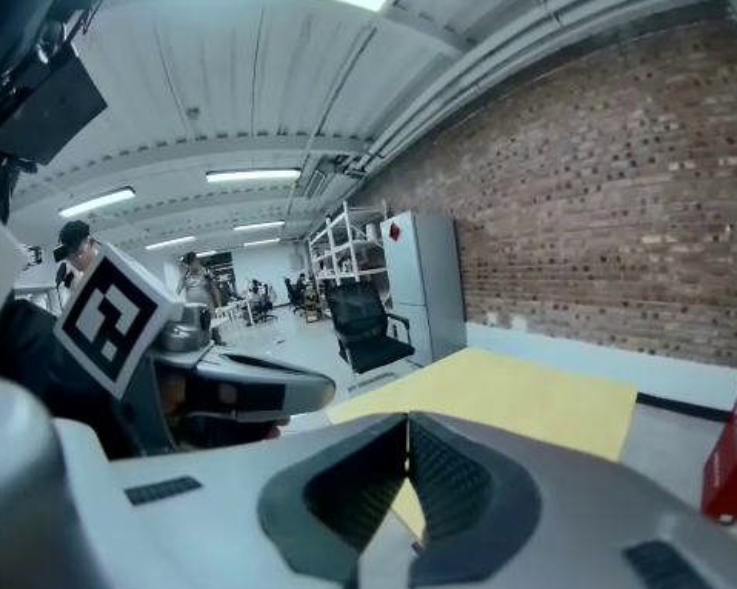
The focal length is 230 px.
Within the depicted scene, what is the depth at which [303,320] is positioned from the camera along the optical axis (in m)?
5.35

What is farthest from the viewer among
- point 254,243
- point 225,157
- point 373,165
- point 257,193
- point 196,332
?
point 254,243

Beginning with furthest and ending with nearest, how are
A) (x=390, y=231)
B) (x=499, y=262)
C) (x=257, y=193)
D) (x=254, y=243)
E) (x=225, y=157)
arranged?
(x=254, y=243)
(x=257, y=193)
(x=225, y=157)
(x=390, y=231)
(x=499, y=262)

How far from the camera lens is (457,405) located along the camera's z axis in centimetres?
49.7

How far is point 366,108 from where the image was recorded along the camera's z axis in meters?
2.13

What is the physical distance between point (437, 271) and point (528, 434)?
1.74 metres

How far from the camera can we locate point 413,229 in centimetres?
181.3

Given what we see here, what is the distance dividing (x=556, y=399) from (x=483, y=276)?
1.69m

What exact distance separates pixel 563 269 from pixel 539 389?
1.27 metres

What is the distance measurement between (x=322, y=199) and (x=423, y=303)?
3387mm

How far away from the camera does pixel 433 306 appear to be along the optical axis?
6.430 ft

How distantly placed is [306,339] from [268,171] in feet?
8.41

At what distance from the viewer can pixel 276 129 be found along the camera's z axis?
228.3cm

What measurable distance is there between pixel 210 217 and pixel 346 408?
5374 mm

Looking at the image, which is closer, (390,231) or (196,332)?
(196,332)

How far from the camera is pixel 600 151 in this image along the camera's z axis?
82.6cm

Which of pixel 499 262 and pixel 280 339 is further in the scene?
pixel 280 339

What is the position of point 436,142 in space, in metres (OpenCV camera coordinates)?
(0.642, -1.572, 2.050)

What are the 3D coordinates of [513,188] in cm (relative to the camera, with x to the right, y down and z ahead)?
(107.7, -82.8, 145.7)

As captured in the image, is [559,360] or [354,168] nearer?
[559,360]

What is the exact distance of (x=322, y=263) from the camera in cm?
491.1

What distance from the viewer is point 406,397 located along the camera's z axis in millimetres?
584

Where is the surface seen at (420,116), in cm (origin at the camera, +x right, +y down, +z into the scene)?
(42.3, -165.9, 179.4)
